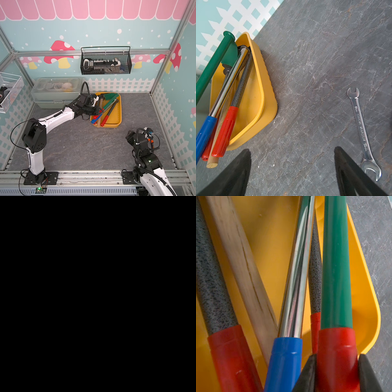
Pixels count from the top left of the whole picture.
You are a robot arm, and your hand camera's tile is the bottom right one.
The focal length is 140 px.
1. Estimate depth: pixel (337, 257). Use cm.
It's roughly 9.9 cm from the lens.
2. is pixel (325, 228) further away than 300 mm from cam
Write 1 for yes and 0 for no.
0
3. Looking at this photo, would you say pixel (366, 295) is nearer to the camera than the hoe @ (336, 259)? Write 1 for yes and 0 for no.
0
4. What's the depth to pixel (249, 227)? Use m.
0.238 m, roughly.
